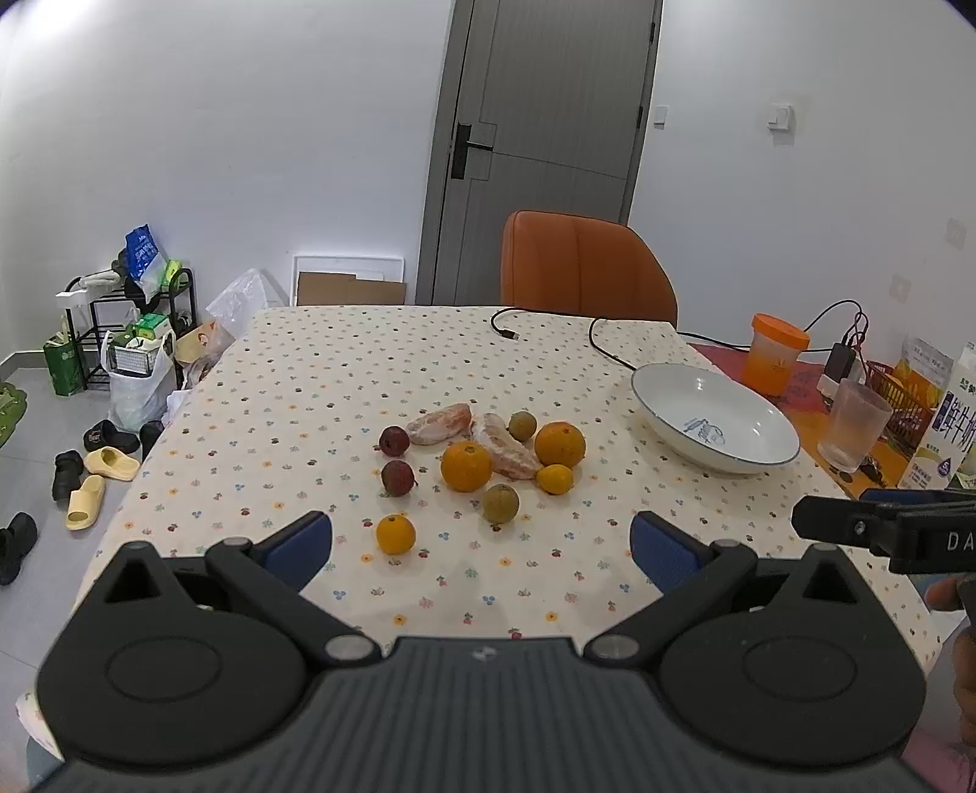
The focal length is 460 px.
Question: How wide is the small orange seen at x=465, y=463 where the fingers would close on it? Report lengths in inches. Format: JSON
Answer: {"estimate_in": 1.5}

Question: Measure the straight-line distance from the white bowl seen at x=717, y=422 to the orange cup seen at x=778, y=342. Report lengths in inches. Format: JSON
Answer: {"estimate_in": 8.6}

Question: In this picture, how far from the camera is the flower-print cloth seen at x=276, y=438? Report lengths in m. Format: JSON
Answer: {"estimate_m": 0.359}

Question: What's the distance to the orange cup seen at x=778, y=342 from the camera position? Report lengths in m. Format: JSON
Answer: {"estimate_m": 0.570}

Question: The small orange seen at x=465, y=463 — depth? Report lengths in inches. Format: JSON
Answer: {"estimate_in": 12.9}

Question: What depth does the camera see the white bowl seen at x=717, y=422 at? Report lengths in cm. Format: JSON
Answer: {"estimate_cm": 48.6}

